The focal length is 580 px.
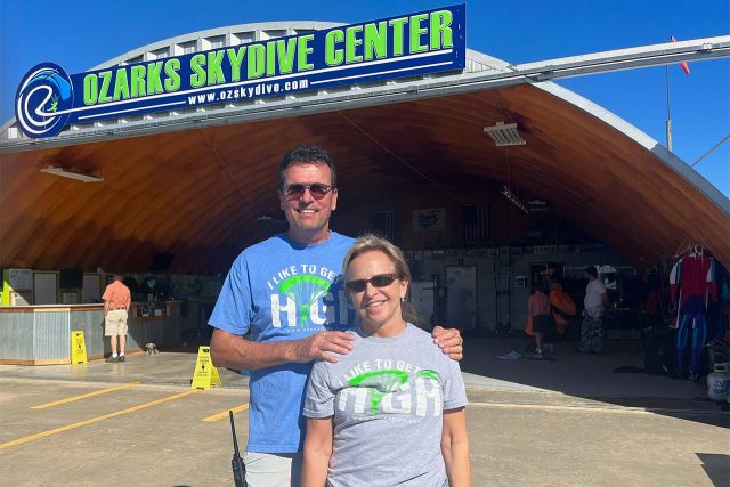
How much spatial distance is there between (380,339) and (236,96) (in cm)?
784

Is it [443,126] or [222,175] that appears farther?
[222,175]

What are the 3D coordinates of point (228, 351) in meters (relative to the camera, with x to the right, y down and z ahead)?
(-0.54, 0.43, 2.29)

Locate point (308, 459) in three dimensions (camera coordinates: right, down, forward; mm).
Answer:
(-203, 775, 2090)

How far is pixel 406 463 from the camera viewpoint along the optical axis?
2043 millimetres

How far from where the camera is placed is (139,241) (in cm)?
1638

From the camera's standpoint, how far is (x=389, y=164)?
55.1ft

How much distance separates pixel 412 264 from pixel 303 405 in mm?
19113

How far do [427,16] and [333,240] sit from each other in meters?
6.40

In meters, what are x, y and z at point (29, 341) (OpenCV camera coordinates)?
(-7.01, 2.05, 12.12)

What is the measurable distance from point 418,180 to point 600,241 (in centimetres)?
616

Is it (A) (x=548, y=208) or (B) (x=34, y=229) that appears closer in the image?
(B) (x=34, y=229)

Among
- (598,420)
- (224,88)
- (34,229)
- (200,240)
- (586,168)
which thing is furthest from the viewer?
(200,240)

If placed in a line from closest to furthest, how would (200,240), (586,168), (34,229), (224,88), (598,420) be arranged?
(598,420)
(224,88)
(586,168)
(34,229)
(200,240)

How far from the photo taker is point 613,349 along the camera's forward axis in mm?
14445

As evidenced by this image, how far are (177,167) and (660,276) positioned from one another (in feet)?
38.4

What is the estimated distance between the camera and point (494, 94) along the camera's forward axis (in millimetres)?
8938

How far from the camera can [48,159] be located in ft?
38.8

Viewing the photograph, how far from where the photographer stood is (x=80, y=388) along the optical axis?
9633 millimetres

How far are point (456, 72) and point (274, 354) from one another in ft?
22.3

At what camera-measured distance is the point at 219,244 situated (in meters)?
19.6

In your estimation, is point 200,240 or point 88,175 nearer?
point 88,175

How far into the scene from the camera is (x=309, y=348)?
2.09m
